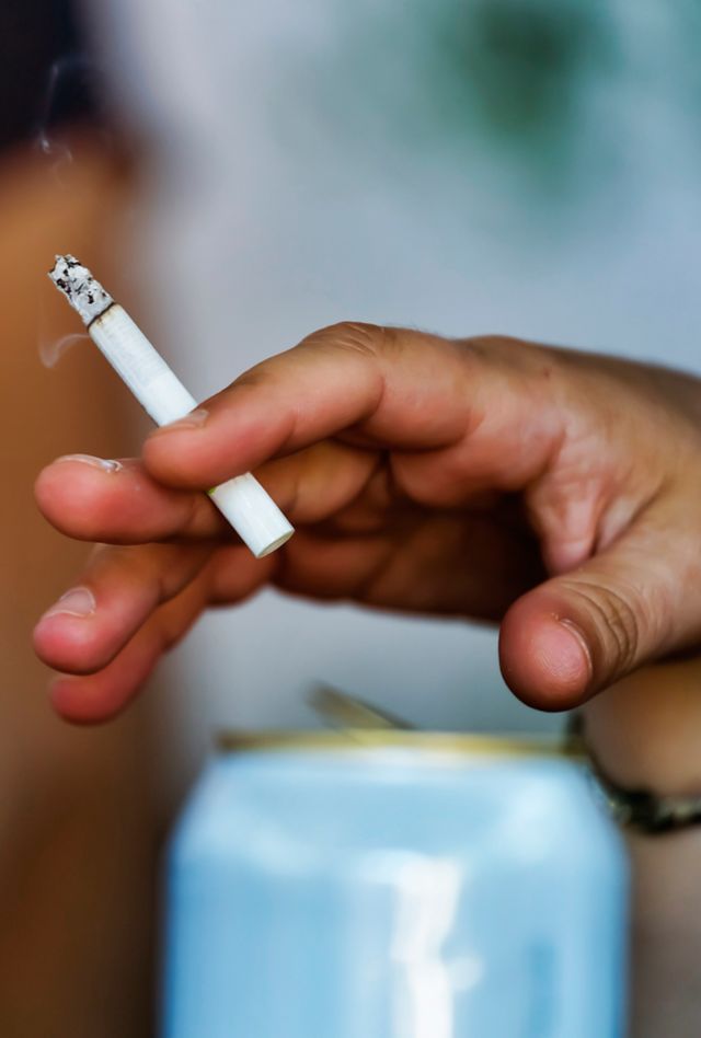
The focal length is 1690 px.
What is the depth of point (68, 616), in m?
0.223
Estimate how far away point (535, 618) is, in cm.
21.0
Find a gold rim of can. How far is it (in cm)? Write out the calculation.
Position in the image: (400, 741)
Endpoints: (216, 738), (584, 748)
Span in pixels = √((584 - 216)² + (748 - 738)²) = 368 px
Physical span ≈ 5.9 cm
Depth = focal length · physical span / span in pixels = 1690 · 5.9 / 368 = 27.1 cm
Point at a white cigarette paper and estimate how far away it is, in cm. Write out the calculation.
Position in the image: (165, 400)
Endpoints: (56, 257), (277, 546)
Span in pixels = √((277 - 56)² + (546 - 257)²) = 364 px
Physical span ≈ 4.5 cm
Depth = focal length · physical span / span in pixels = 1690 · 4.5 / 364 = 20.9 cm
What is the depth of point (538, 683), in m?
0.207
